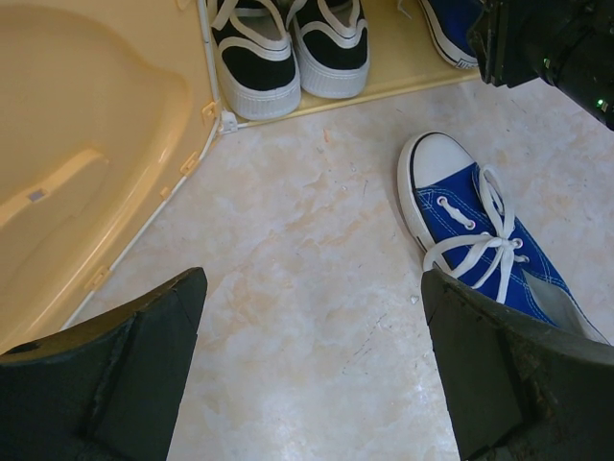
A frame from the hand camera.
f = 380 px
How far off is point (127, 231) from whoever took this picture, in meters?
Its depth is about 0.298 meters.
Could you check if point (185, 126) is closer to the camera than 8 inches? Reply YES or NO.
NO
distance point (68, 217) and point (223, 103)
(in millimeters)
Somewhere around 182 millimeters.
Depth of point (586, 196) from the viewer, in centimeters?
Approximately 42.6 centimeters.
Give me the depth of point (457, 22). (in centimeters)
About 39.2 centimeters.
